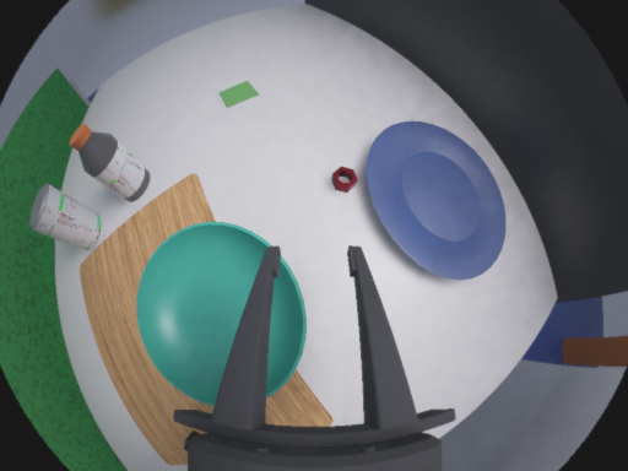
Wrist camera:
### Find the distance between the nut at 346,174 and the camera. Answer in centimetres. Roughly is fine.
24cm.

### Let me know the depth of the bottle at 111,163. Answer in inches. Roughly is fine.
6in.

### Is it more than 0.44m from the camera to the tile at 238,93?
No.

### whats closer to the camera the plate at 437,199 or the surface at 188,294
The surface at 188,294.

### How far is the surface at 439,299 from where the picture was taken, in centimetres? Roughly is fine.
21cm.

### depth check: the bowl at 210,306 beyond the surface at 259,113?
No.

